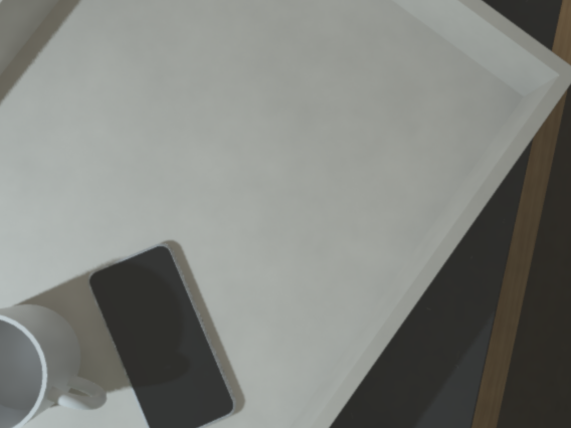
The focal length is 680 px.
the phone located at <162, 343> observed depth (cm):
56.7
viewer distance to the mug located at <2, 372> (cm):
56.5
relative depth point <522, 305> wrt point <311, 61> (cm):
75.7
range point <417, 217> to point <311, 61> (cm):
16.6
